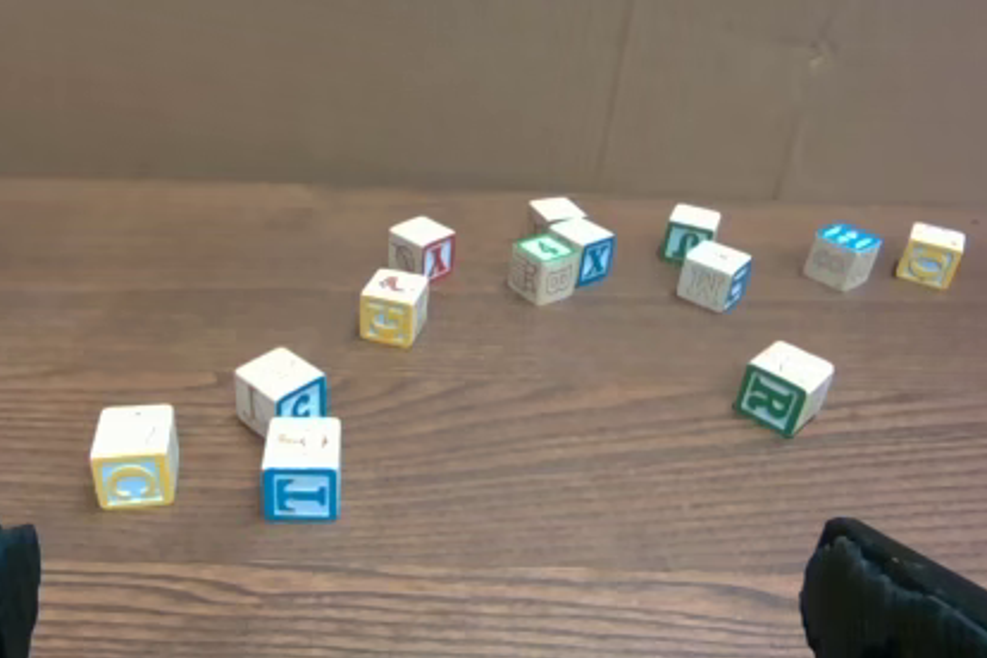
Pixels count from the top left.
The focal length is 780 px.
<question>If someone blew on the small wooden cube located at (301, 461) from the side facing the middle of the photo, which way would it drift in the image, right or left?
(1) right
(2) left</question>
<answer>2</answer>
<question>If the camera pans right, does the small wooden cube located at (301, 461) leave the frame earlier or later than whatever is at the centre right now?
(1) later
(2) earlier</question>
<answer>2</answer>
